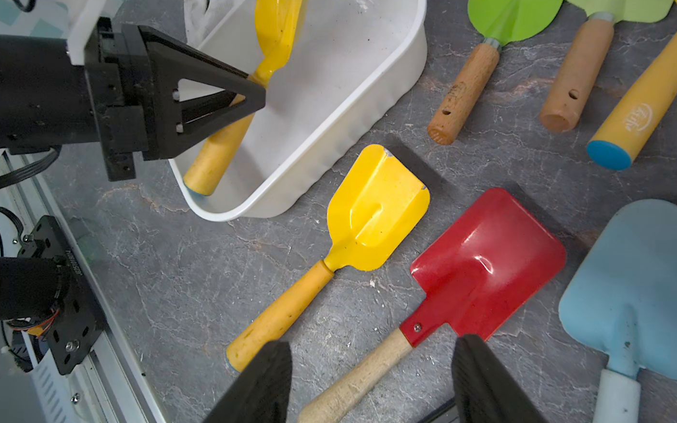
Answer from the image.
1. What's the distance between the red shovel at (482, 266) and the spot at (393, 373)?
3.9 in
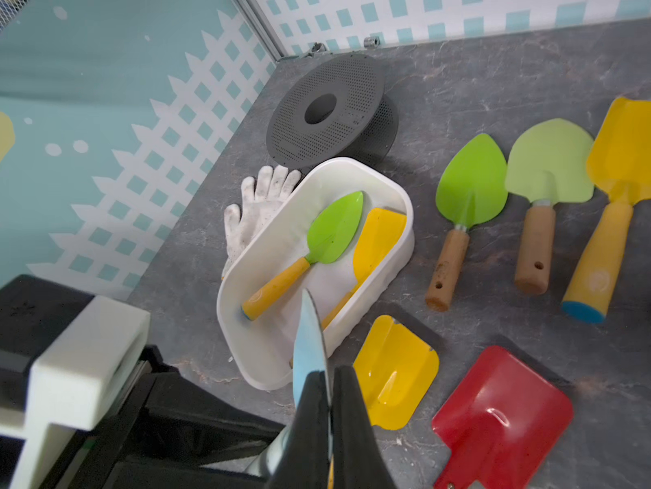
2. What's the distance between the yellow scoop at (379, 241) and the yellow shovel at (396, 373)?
5.3 in
